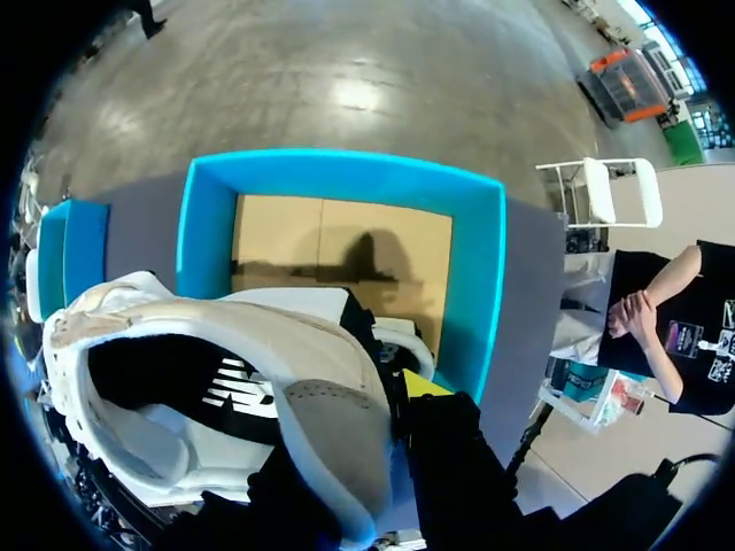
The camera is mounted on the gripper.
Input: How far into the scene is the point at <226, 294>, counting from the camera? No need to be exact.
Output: Close to 32 centimeters.
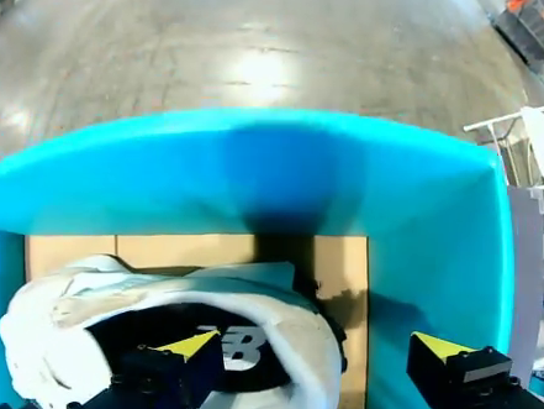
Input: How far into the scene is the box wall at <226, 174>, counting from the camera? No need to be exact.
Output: Close to 9 centimeters.
